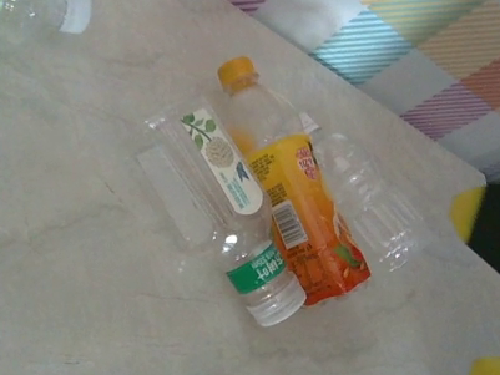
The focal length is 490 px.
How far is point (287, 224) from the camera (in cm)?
36.8
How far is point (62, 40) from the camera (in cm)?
35.0
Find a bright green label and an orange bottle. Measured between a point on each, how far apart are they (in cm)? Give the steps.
Bright green label: at (267, 264), depth ≈ 32.6 cm
Orange bottle: at (264, 125), depth ≈ 37.8 cm
Offset in the image plane ≈ 10.1 cm
Depth offset = 37.8 − 32.6 = 5.2 cm
Straight-line distance = √(offset in the image plane² + depth offset²) = √(10.1² + 5.2²) = 11.4 cm
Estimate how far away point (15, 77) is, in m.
0.32
